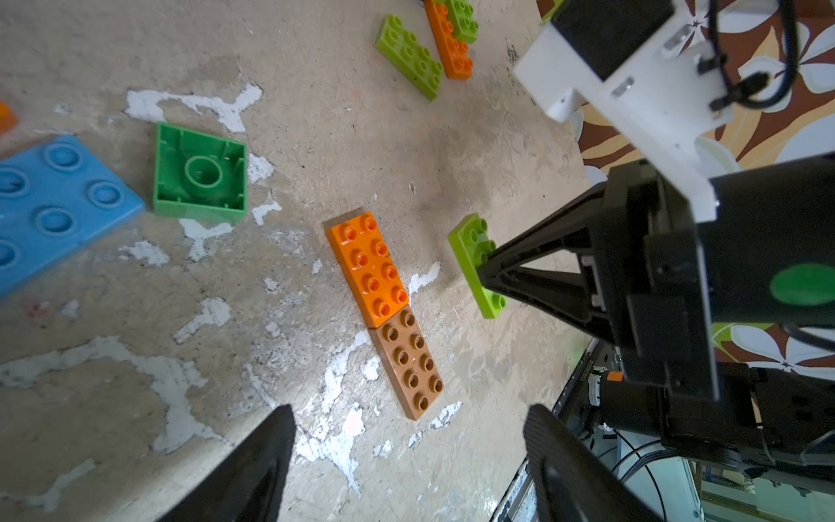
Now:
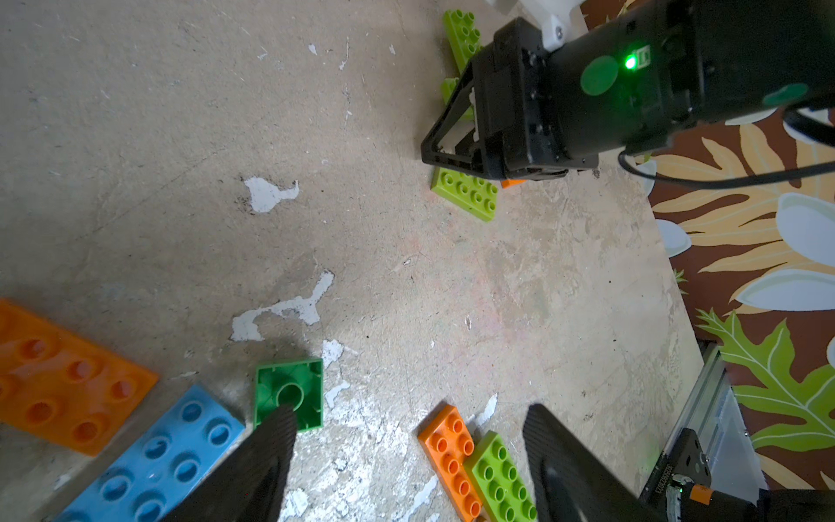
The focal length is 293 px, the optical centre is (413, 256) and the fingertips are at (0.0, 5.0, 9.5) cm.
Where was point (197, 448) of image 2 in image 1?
[73, 203]
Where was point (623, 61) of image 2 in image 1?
out of view
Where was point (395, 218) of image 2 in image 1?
[335, 60]
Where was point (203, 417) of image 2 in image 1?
[82, 171]
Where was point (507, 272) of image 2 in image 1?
[451, 156]
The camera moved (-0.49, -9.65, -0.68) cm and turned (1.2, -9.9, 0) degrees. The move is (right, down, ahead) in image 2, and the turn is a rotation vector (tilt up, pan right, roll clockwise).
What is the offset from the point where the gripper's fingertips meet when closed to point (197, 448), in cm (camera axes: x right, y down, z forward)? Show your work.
Match in image 1: (73, 203)
Lens distortion: small
With the camera's turn undone = (73, 203) rotated by (-1.2, 9.9, 0) degrees = (174, 217)
Disparity in y = 217 − 448 = -231 px
Pixels from centre = 217 − 256 = -39 px
Depth = (focal length × move down − pixels from centre × move ahead) ÷ disparity = (293 × (-9.65) − (-39) × (-0.68)) ÷ (-231) = (-2827.45 − 26.52) ÷ (-231) = -2853.97 ÷ (-231) = 12.4 cm
Right of the camera ≈ -9.2 cm
Down from the camera ≈ 7.6 cm
Offset = (right, down, depth) − fingertips = (-9.2, 7.6, 12.4) − (0.0, 5.0, 9.5) = (-9.2, 2.6, 2.9) cm
Between the fingers? no
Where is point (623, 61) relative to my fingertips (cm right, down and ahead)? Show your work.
Match in image 1: out of view, so can't triangulate
Depth by eye ≈ 12.8 cm
Right of the camera ≈ 9.2 cm
Down from the camera ≈ -8.0 cm
Offset = (right, down, depth) − fingertips = (9.2, -8.0, 12.8) − (0.0, 5.0, 9.5) = (9.2, -13.0, 3.3) cm
Between the fingers? no
